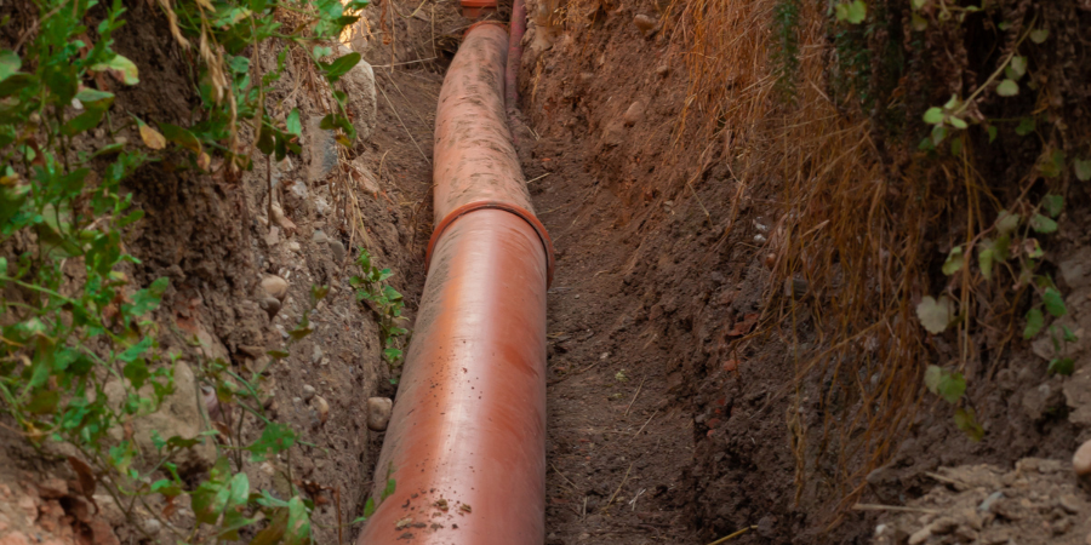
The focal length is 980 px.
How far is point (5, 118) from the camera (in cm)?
77.1
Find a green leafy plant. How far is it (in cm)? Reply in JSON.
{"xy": [382, 305], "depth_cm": 141.5}
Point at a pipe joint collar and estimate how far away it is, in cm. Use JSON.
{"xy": [495, 206], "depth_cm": 154.2}
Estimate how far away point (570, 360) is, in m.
1.52
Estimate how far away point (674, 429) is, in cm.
134.3
